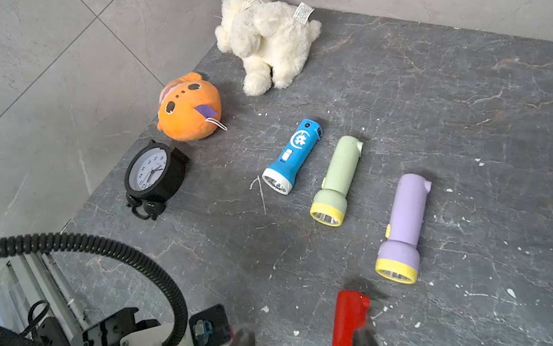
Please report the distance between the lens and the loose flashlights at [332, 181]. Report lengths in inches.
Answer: Around 15.7 inches.
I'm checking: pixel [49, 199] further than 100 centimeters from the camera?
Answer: no
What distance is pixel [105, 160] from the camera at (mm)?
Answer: 751 millimeters from the camera.
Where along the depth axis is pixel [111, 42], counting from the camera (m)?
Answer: It's roughly 0.672 meters from the lens.
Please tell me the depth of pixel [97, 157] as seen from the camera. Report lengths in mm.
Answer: About 735 millimeters from the camera.
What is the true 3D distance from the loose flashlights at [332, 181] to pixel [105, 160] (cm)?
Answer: My estimate is 59.5 centimeters.
